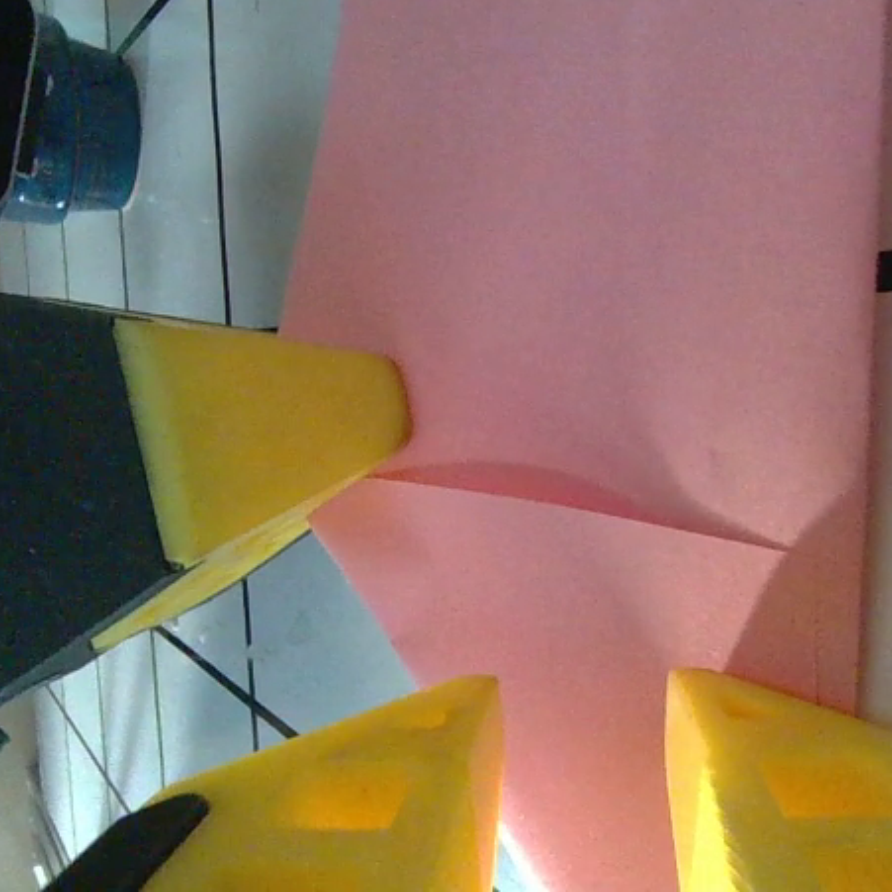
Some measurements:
The depth of the paper at pixel [594, 204] is 4.1 inches.
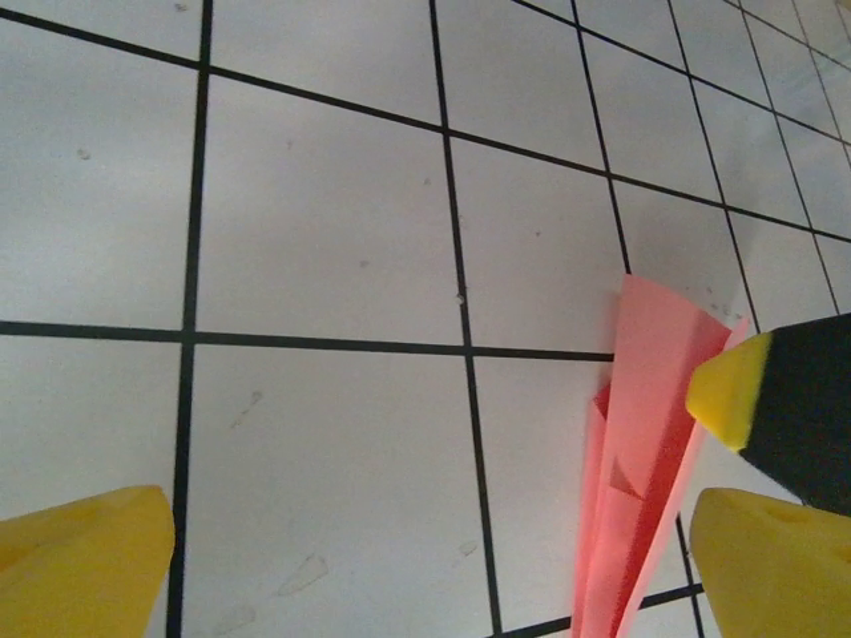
The depth of the paper at pixel [642, 445] is 9.0 inches.
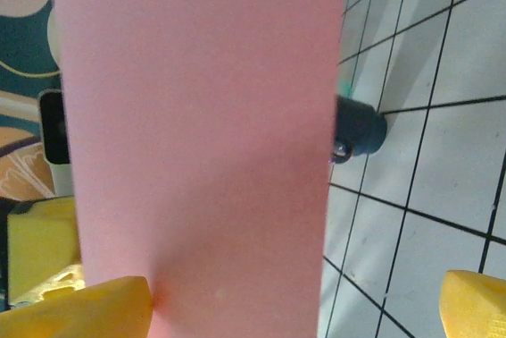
The depth of the pink sheet at pixel [199, 47] is 3.6 inches.
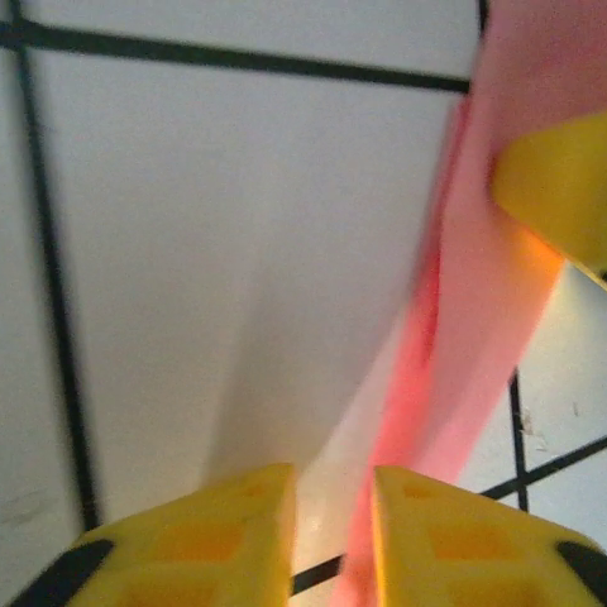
The depth of the pink paper at pixel [559, 60] is 5.3 inches.
